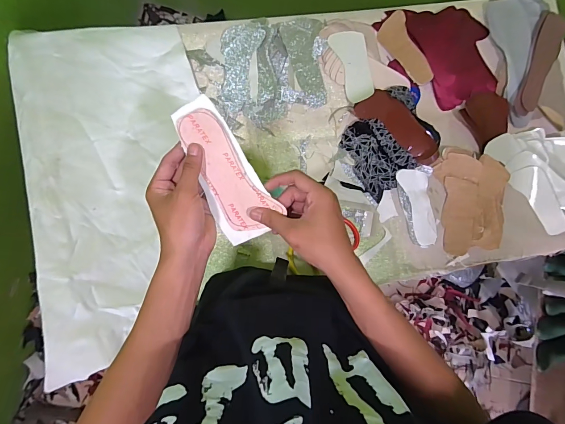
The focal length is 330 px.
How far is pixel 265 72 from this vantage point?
0.669 metres

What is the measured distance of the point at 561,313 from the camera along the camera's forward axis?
119.9 centimetres

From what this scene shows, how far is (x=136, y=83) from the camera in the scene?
26.51 inches

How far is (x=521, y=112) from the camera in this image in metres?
0.715

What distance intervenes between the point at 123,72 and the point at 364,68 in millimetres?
487

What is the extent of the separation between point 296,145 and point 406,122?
0.236 metres

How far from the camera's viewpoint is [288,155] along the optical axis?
700 millimetres

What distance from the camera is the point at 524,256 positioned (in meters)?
0.733

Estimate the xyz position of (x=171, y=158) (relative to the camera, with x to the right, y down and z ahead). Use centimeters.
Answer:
(-13.1, -6.4, 39.8)

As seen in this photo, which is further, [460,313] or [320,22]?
[460,313]

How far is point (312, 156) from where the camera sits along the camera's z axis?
2.292 feet

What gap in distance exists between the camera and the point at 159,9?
144.0cm

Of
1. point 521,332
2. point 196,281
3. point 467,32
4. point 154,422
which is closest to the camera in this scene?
point 154,422

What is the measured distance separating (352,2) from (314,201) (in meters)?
1.127

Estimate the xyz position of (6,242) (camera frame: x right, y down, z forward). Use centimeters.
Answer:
(-79.6, 8.6, 100.6)

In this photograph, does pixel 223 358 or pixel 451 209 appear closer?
pixel 223 358

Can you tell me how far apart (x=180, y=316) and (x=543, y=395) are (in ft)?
4.999

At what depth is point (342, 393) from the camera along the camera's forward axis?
28.7cm

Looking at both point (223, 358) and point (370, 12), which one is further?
point (370, 12)

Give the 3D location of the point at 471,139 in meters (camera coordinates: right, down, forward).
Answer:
(0.425, -0.164, 0.725)

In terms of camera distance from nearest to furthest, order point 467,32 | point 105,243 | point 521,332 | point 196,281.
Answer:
point 196,281 → point 105,243 → point 467,32 → point 521,332

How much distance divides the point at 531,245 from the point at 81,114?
992 mm

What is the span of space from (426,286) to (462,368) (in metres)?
0.390
